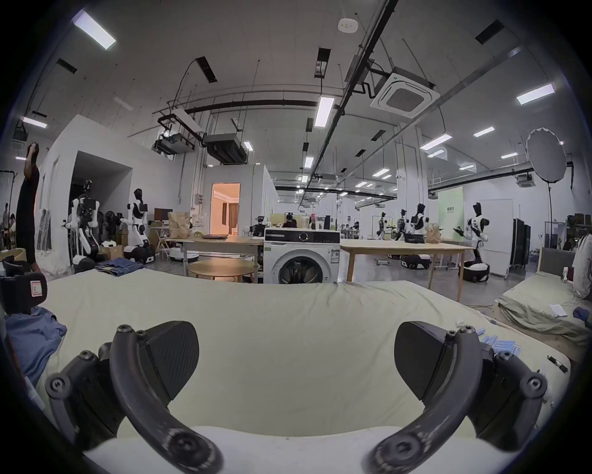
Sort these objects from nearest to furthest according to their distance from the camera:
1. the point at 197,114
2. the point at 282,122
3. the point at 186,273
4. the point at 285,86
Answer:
the point at 186,273 < the point at 285,86 < the point at 197,114 < the point at 282,122

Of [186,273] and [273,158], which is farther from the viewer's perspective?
[273,158]

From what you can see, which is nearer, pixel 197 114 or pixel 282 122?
pixel 197 114

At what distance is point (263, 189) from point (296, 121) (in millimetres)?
3245

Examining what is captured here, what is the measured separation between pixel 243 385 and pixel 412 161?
759.9 cm

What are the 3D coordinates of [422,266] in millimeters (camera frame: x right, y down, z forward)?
(2967, 682, 3395)

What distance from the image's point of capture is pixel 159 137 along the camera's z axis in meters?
3.970

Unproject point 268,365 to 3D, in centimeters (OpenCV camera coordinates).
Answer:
(-5.9, 27.7, 30.9)

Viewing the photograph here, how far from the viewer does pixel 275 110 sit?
5526 mm

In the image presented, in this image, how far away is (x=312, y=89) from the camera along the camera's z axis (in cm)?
365.7

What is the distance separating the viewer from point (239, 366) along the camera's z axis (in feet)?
0.968

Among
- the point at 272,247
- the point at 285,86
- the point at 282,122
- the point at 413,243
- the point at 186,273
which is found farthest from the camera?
the point at 282,122

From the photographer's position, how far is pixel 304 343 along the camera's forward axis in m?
0.398

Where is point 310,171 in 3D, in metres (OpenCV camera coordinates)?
(0.724, -3.357, 8.558)

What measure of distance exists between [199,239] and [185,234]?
0.145 m

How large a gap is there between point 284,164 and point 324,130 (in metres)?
2.749

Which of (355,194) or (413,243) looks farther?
(355,194)

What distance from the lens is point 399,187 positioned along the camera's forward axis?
593.1 centimetres

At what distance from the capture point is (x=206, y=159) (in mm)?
5819

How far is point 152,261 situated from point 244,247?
3.100 meters

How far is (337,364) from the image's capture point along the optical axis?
31.5cm

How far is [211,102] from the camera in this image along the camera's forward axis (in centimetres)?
439.2

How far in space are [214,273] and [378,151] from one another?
7442mm
